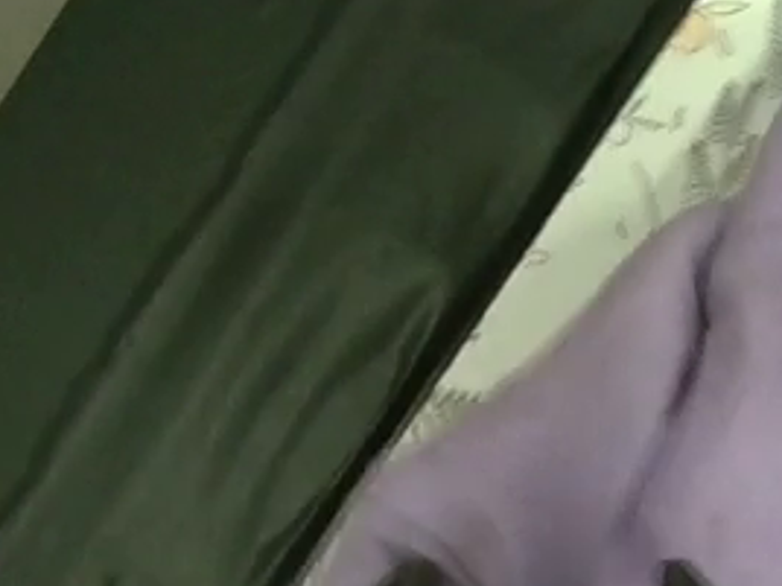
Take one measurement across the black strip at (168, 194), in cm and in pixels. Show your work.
Physical size ≈ 12.3 cm
Endpoints: (12, 90), (434, 372)
Size in the image = sqrt((434 - 12)^2 + (372 - 90)^2) = 508 px
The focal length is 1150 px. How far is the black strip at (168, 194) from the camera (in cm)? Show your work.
Distance = focal length * physical size / size in the image = 1150 * 12.3 / 508 = 27.8 cm
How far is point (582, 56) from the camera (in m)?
0.274
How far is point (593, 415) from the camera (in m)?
0.253
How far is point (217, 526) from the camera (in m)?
0.276
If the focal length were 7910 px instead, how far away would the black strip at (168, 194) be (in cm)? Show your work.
Distance = focal length * physical size / size in the image = 7910 * 12.3 / 508 = 191.5 cm
